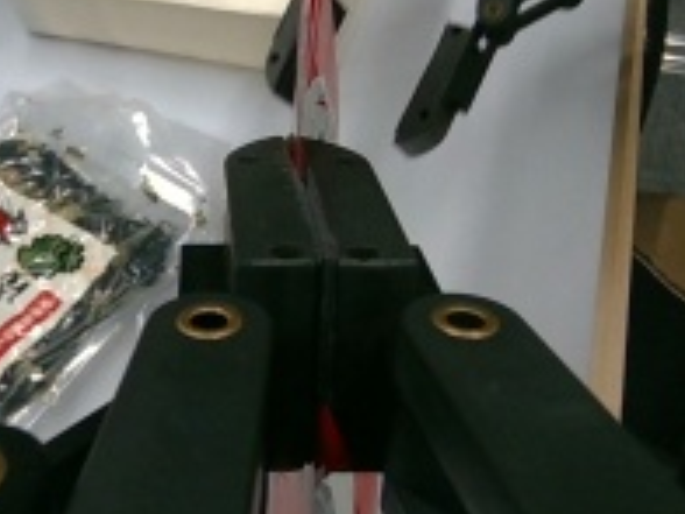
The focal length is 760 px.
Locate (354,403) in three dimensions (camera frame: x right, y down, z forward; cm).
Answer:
(0.1, 1.7, 9.1)

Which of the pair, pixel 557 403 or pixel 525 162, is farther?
pixel 525 162

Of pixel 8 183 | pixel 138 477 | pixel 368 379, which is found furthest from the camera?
pixel 8 183

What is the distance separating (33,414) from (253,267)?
0.26 m

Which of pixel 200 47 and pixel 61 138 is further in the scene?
pixel 200 47

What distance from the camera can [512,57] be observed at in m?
0.45

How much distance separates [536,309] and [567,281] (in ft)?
0.07

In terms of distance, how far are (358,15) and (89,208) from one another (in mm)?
212

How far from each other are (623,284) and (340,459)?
305 mm

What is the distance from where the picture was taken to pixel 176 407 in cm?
6.4

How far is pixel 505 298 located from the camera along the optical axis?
360 millimetres

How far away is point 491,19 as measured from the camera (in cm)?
22.9

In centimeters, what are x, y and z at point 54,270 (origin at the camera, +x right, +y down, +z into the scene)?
(-13.8, 0.7, 34.7)

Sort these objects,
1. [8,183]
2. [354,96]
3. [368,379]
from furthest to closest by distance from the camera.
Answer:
[354,96] > [8,183] > [368,379]

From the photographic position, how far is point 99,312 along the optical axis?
33.5 centimetres

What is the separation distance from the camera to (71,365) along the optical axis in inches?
12.70

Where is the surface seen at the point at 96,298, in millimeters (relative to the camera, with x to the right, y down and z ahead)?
(-114, 19, 338)

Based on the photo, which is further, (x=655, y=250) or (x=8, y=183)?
(x=655, y=250)

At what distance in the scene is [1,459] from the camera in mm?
58

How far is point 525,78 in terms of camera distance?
441mm

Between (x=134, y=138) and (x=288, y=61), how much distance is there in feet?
0.57

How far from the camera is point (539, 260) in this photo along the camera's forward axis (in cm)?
37.1

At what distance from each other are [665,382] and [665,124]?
1.01 meters
